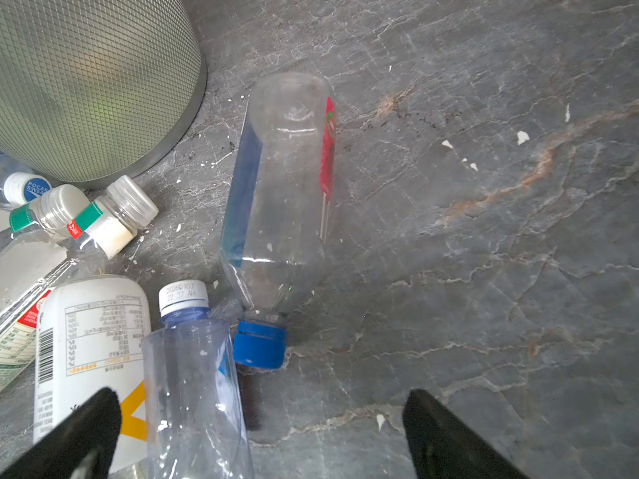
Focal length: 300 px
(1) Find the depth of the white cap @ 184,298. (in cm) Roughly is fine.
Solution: 18 centimetres
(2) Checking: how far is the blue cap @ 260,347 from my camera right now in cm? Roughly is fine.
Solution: 16 centimetres
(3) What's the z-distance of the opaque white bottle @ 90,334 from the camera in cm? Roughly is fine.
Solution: 15 centimetres
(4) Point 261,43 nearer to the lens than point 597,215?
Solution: no
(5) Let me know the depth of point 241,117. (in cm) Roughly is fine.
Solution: 27 centimetres
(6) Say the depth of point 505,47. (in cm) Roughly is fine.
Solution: 27 centimetres
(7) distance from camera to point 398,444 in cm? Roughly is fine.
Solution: 18 centimetres
